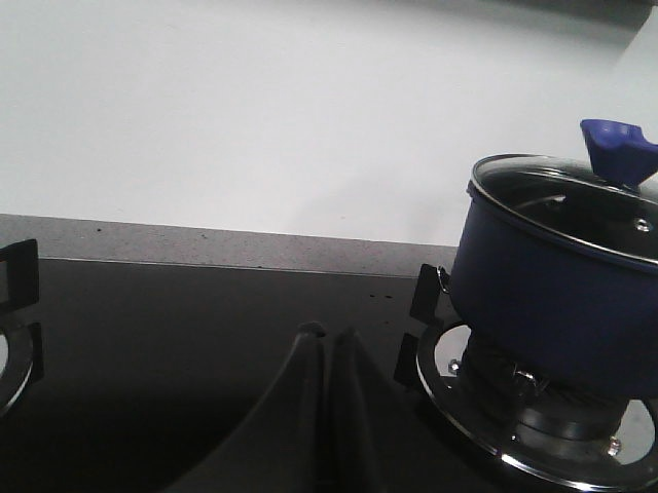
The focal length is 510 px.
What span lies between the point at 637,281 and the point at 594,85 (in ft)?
1.349

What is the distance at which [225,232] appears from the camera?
546 mm

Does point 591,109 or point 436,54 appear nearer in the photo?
point 436,54

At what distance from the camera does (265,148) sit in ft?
1.743

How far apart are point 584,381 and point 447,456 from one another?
9.45 inches

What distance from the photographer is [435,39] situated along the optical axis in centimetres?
52.3

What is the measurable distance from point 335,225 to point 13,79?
341 mm

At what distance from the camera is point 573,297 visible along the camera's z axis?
261 millimetres

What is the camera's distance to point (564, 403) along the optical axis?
0.311 meters

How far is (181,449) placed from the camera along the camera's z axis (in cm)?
27.5

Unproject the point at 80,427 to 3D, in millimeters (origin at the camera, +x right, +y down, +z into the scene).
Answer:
(-135, 110, 278)

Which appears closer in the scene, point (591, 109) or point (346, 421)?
point (346, 421)

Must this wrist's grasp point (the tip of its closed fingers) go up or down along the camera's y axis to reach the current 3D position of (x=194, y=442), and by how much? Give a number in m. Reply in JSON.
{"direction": "down", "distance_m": 0.086}

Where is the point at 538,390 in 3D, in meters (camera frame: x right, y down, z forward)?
(0.119, 0.094, 0.291)

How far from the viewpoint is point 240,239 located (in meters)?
0.537

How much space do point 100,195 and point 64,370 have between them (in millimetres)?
240

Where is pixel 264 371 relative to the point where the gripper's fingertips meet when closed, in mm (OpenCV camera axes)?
(-44, 66, 229)

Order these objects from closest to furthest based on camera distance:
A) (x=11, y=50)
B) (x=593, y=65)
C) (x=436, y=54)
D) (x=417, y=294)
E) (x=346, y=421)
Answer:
(x=346, y=421) < (x=417, y=294) < (x=11, y=50) < (x=436, y=54) < (x=593, y=65)

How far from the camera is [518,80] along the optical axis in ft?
1.829

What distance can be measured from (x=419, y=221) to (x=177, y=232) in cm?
27.7

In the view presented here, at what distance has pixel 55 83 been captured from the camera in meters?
0.464

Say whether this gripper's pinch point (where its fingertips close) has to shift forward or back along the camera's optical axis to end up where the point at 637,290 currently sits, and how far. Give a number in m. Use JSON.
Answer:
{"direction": "forward", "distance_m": 0.129}

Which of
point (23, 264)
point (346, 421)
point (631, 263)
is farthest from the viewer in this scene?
point (23, 264)

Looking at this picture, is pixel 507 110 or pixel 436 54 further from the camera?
pixel 507 110

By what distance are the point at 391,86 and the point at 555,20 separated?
0.618 feet

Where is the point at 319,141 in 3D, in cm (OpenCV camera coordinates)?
(-1.1, -9.1, 54.0)

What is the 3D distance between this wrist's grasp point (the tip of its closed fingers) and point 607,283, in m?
0.190
